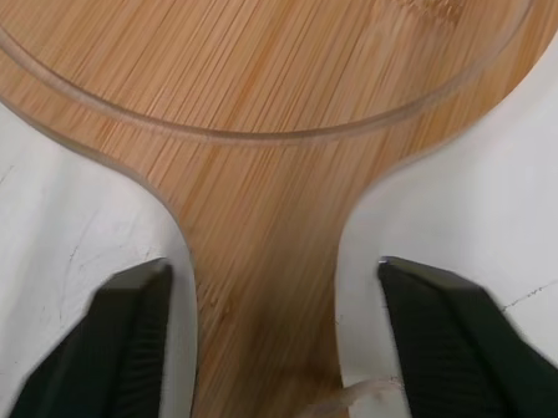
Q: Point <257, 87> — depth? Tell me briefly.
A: Depth: 4.8 in.
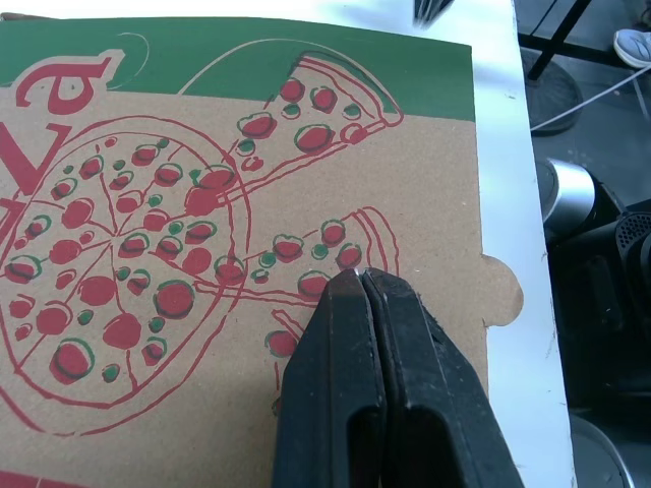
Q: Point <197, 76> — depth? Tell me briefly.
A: Depth: 5.5 in.
